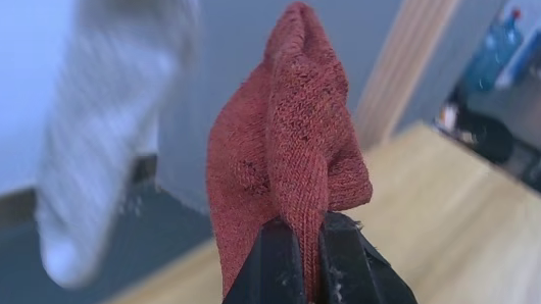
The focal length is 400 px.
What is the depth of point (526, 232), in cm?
40.2
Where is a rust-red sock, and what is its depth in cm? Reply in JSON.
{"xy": [291, 155], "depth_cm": 9.3}
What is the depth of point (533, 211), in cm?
43.5
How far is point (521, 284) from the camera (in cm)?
34.3
